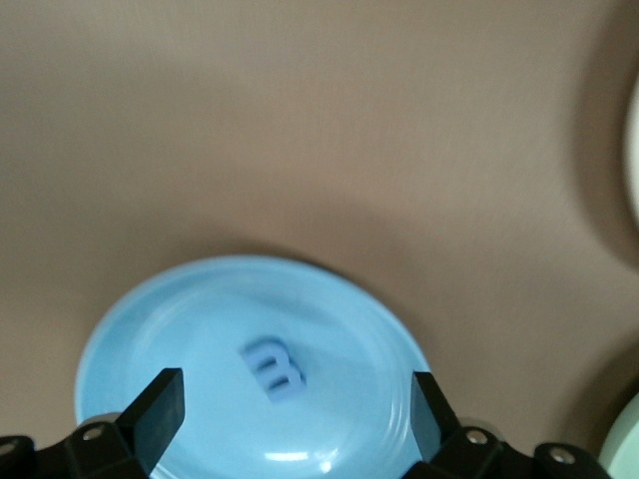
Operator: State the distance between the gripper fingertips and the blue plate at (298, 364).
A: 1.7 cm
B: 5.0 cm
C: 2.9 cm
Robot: B: 5.0 cm
